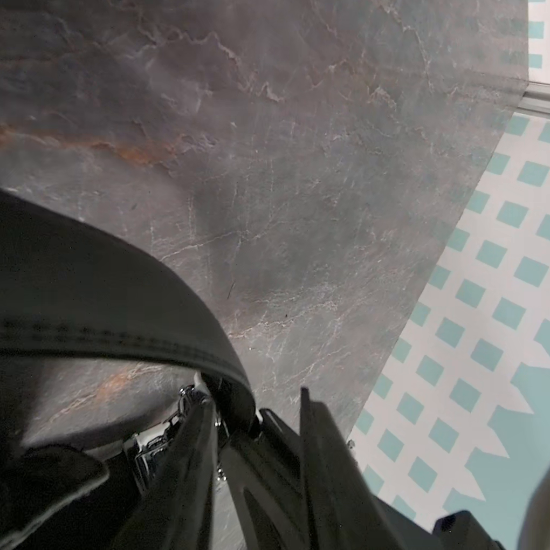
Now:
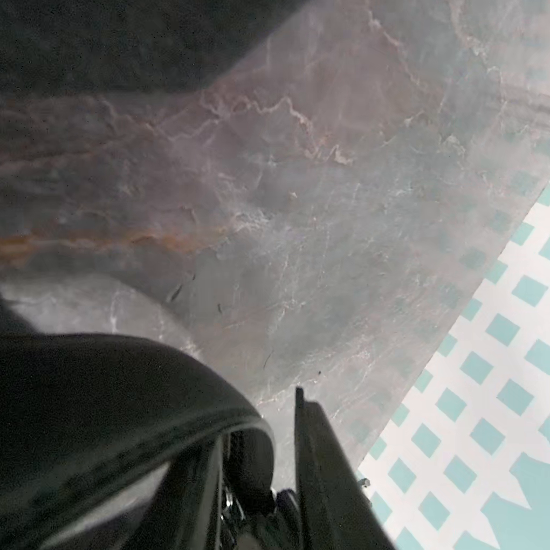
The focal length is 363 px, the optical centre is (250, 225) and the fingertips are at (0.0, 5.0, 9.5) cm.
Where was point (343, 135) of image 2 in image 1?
[271, 74]
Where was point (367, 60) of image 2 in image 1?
[282, 7]
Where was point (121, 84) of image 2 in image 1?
[69, 4]
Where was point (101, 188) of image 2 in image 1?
[61, 93]
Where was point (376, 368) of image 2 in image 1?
[346, 323]
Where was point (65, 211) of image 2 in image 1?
[33, 110]
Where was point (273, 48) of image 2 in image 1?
out of view
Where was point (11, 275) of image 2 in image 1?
out of view
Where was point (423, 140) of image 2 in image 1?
[351, 88]
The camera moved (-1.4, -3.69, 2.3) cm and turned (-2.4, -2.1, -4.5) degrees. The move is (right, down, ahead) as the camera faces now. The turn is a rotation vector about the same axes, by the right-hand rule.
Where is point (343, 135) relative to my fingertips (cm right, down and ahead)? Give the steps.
In image 1: (271, 74)
Lens distortion: small
Corrected for the turn = (271, 74) rotated by (2.4, 2.1, 4.5) degrees = (298, 58)
Shift in y = 58 - 135 = -77 px
Pixels from centre = 58 - 225 = -167 px
Depth = (focal length * move down - pixels from centre * move ahead) / shift = (363 * (-3.69) - (-167) * 2.3) / (-77) = (-1339.47 - (-384.1)) / (-77) = -955.37 / (-77) = 12.4 cm
Right of the camera: about 3.2 cm
Down from the camera: about -2.9 cm
Offset = (right, down, depth) - fingertips = (3.2, -2.9, 12.4) - (0.0, 5.0, 9.5) = (3.2, -7.9, 2.9) cm
Between the fingers? no
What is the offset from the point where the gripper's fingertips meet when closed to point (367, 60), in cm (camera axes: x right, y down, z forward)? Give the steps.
In image 1: (282, 7)
Lens distortion: small, but non-square pixels can throw off triangulation
Depth by eye: about 12.2 cm
Right of the camera: about 3.9 cm
Down from the camera: about -5.2 cm
Offset = (right, down, depth) - fingertips = (3.9, -5.2, 12.2) - (0.0, 5.0, 9.5) = (3.9, -10.2, 2.7) cm
Between the fingers? no
